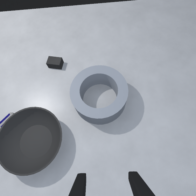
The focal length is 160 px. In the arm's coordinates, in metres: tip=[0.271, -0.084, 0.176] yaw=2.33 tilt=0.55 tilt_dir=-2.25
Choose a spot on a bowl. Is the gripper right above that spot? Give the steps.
Bowl: at (29, 141)
Going straight down, the gripper lands at: (108, 170)
Offset right in the picture: about -0.157 m
Offset up in the picture: about 0.058 m
Picture right, in the arm's axes = (cos(yaw), sin(yaw)) = (cos(2.33), sin(2.33)) = (-0.688, 0.725)
Picture up, in the arm's axes = (-sin(yaw), cos(yaw)) = (-0.725, -0.688)
Move = offset right * picture right + offset up * picture up = -0.157 * (-0.688, 0.725) + 0.058 * (-0.725, -0.688) = (0.066, -0.154) m
Target = tip + move = (0.271, -0.084) + (0.066, -0.154) = (0.337, -0.238) m
Distance to move = sqrt(0.066^2 + (-0.154)^2) = 0.168 m
Lined up (within 0.02 m)? 0.168 >= 0.02, so no
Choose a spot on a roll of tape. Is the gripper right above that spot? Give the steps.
Roll of tape: at (96, 79)
Going straight down, the gripper lands at: (108, 170)
Offset right in the picture: about -0.015 m
Offset up in the picture: about 0.183 m
Picture right, in the arm's axes = (cos(yaw), sin(yaw)) = (cos(2.33), sin(2.33)) = (-0.688, 0.725)
Picture up, in the arm's axes = (-sin(yaw), cos(yaw)) = (-0.725, -0.688)
Move = offset right * picture right + offset up * picture up = -0.015 * (-0.688, 0.725) + 0.183 * (-0.725, -0.688) = (-0.122, -0.137) m
Target = tip + move = (0.271, -0.084) + (-0.122, -0.137) = (0.149, -0.221) m
Distance to move = sqrt((-0.122)^2 + (-0.137)^2) = 0.183 m
Lined up (within 0.02 m)? 0.183 >= 0.02, so no
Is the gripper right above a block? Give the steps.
Block: at (55, 62)
Going straight down, the gripper lands at: (108, 170)
Offset right in the picture: about -0.113 m
Offset up in the picture: about 0.237 m
Picture right, in the arm's axes = (cos(yaw), sin(yaw)) = (cos(2.33), sin(2.33)) = (-0.688, 0.725)
Picture up, in the arm's axes = (-sin(yaw), cos(yaw)) = (-0.725, -0.688)
Move = offset right * picture right + offset up * picture up = -0.113 * (-0.688, 0.725) + 0.237 * (-0.725, -0.688) = (-0.094, -0.245) m
Target = tip + move = (0.271, -0.084) + (-0.094, -0.245) = (0.177, -0.329) m
Distance to move = sqrt((-0.094)^2 + (-0.245)^2) = 0.262 m
Lined up (within 0.02 m)? 0.262 >= 0.02, so no
